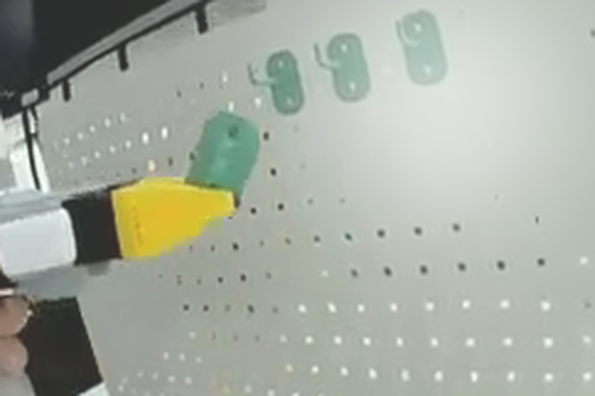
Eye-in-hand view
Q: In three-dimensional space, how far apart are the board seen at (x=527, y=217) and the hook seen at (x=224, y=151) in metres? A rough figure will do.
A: 0.19m
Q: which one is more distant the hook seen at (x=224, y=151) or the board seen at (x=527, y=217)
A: The board
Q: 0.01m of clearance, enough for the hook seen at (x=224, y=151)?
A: Nope
